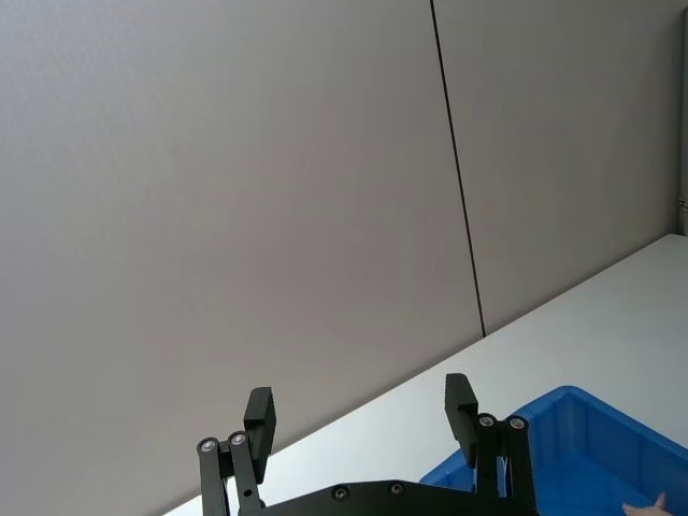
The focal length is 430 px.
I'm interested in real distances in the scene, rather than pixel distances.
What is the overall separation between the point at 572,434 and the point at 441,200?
0.277 metres

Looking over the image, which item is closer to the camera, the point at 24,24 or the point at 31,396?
the point at 24,24

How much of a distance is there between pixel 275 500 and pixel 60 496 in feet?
0.635

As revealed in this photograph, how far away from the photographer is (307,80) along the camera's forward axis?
16.19 inches

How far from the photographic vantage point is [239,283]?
0.420 m

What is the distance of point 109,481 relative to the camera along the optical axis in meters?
0.399

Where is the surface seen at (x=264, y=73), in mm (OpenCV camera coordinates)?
(-75, -165, 392)

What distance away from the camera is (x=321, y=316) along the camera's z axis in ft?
1.540

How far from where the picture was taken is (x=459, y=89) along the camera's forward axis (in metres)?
0.489

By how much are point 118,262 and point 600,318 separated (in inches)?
22.77

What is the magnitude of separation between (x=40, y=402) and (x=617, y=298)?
2.277 feet

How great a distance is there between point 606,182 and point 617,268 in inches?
5.63

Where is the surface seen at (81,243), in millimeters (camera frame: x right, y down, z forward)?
(-221, -7, 352)

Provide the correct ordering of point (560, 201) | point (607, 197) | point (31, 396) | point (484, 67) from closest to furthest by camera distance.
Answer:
point (31, 396), point (484, 67), point (560, 201), point (607, 197)

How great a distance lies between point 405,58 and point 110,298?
377 millimetres

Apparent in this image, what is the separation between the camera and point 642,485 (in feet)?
1.089

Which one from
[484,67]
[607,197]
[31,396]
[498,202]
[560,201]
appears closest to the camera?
[31,396]

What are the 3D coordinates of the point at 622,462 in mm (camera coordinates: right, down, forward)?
(226, 172, 342)

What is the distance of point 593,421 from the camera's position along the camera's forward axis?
35.4 cm

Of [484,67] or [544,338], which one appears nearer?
[484,67]

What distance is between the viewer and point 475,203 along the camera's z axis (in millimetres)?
535

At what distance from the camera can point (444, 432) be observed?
1.455ft

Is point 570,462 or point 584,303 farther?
point 584,303
